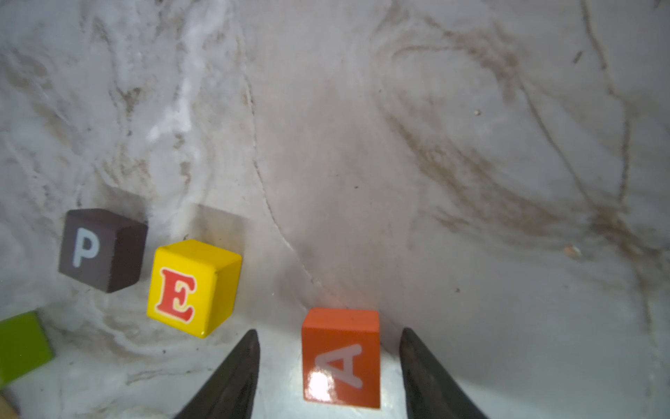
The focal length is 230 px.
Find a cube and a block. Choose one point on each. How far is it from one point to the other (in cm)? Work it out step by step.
Cube: pixel (103, 237), depth ≈ 10.4 cm
Block: pixel (340, 333), depth ≈ 8.7 cm
Difference across the image ≈ 11.0 cm
Depth difference = 10.4 − 8.7 = 1.7 cm
Total distance = √(difference across the image² + depth difference²) = √(11.0² + 1.7²) = 11.1 cm
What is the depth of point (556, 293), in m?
0.09
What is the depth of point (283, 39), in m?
0.10
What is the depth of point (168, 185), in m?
0.11
